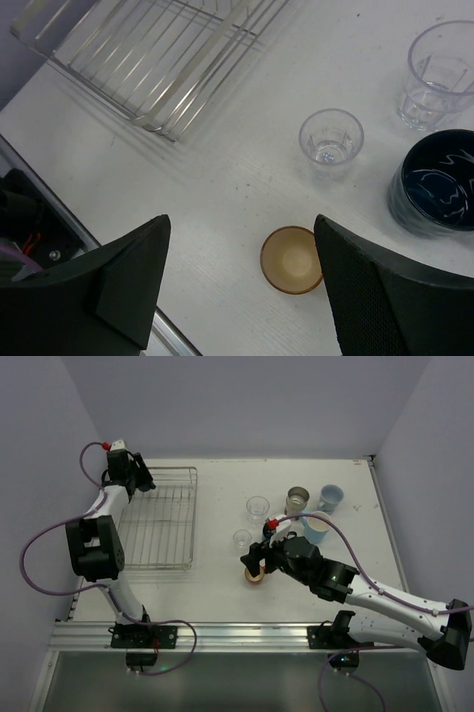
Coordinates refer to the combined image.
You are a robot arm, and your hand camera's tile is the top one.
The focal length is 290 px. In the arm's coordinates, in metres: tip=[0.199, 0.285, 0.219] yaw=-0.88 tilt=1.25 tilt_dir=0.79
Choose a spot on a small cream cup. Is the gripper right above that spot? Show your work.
Small cream cup: pixel (292, 258)
Going straight down, the gripper lands at: (288, 257)
Offset right in the picture ≈ 0.005 m
Offset up in the picture ≈ -0.002 m
Picture right, in the arm's axes = (cos(yaw), sin(yaw)) = (cos(-0.88), sin(-0.88)) = (0.637, -0.771)
Picture up, in the arm's axes = (-sin(yaw), cos(yaw)) = (0.771, 0.637)
Move = offset right × picture right + offset up × picture up = 0.005 × (0.637, -0.771) + (-0.002) × (0.771, 0.637) = (0.002, -0.005) m
Goal = tip + move = (0.199, 0.285) + (0.002, -0.005) = (0.201, 0.280) m
Distance to move = √(0.002² + (-0.005)²) = 0.005 m
Lined up (within 0.02 m)? 0.005 < 0.02, so yes
